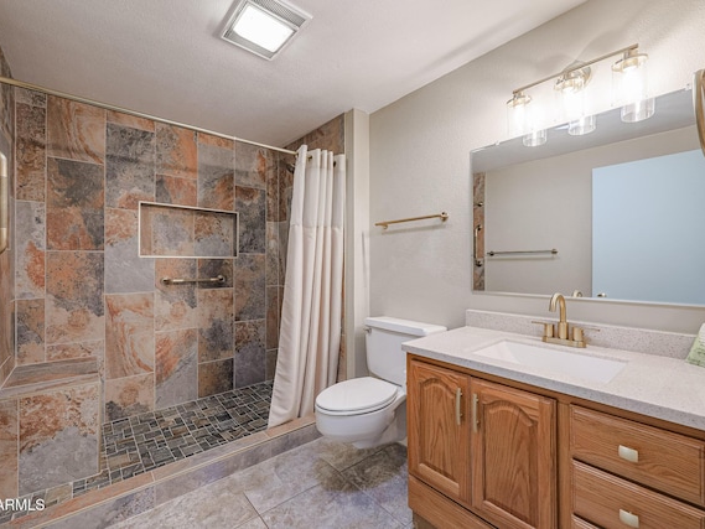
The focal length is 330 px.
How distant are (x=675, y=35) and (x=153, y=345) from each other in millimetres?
3319

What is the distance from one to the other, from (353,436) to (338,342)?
2.73 feet

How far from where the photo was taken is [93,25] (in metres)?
1.52

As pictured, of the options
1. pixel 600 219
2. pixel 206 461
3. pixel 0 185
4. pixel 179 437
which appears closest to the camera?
pixel 0 185

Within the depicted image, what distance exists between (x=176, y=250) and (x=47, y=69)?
1.28m

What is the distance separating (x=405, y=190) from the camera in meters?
2.14

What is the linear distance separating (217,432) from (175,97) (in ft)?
7.29

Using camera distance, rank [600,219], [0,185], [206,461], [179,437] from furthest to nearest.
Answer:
[179,437], [206,461], [600,219], [0,185]

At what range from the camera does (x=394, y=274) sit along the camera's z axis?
7.29 feet

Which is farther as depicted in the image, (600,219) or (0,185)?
(600,219)

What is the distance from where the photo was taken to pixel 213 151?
2754 mm

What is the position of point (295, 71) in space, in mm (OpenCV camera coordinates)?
(-323, -1100, 1884)

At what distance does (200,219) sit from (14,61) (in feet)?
4.33

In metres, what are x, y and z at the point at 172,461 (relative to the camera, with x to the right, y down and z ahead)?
(-1.01, 1.11, 1.87)

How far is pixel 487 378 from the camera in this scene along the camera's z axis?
1201 millimetres

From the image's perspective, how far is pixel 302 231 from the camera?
2.27 m

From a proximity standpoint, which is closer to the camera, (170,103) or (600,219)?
(600,219)

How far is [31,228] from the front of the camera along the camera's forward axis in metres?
2.09

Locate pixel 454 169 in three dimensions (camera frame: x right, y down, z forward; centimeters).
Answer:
(58, -54, 188)

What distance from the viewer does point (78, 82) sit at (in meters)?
1.98

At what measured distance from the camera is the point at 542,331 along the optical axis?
1526mm

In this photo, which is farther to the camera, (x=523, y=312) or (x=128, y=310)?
(x=128, y=310)

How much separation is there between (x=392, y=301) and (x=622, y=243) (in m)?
1.26
